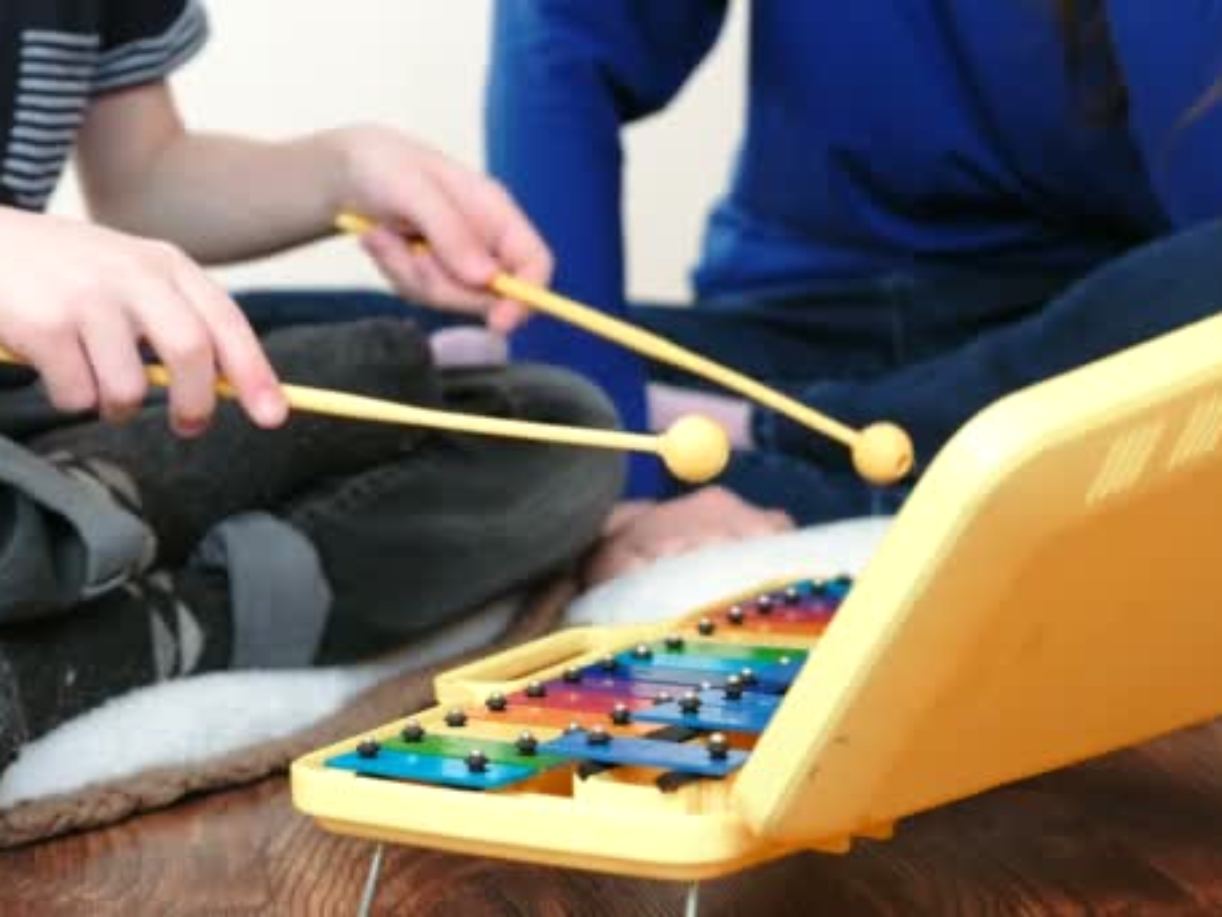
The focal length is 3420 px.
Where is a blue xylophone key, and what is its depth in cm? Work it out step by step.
Pixel: (432, 770)
Edge pixels: (328, 760), (531, 776)
Span in pixels = √((531 - 328)² + (776 - 760)²) = 204 px
Physical span ≈ 4.7 cm
Distance = focal length · physical span / span in pixels = 3420 · 4.7 / 204 = 78.8 cm
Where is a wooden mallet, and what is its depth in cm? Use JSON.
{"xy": [676, 443], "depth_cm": 85.5}
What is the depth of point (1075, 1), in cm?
126.0
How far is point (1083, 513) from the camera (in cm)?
72.0
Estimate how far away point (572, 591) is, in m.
1.153
